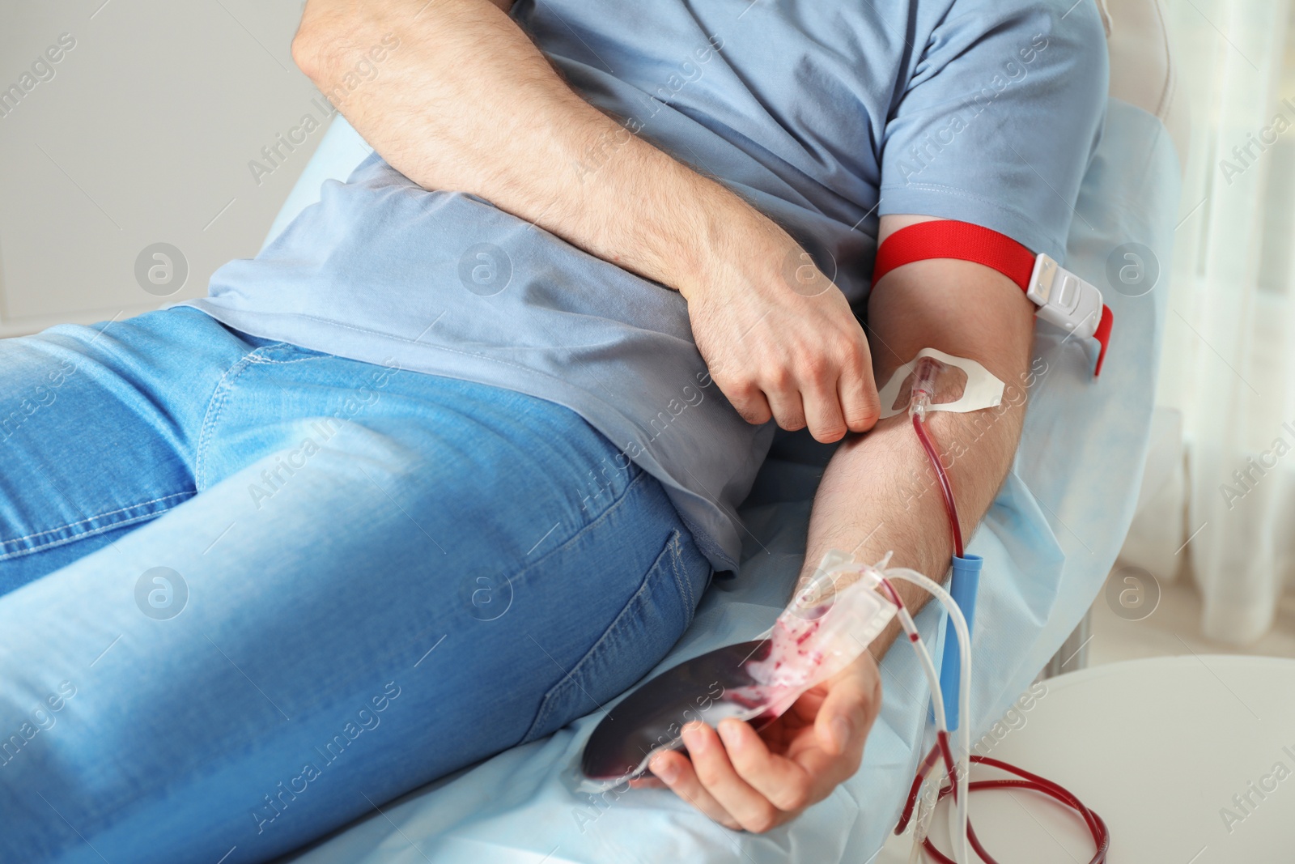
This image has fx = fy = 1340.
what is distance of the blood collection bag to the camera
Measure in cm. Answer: 58.9 cm
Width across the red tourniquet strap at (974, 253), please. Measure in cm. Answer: 2.1 cm
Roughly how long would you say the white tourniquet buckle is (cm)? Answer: 5.0 cm
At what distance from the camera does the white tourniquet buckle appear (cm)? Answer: 79.5 cm
